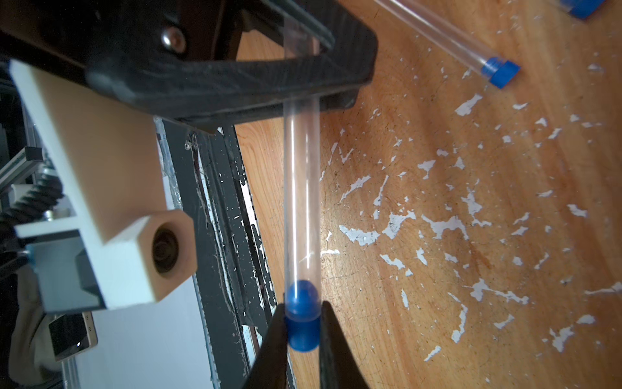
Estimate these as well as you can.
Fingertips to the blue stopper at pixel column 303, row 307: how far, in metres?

~0.015m

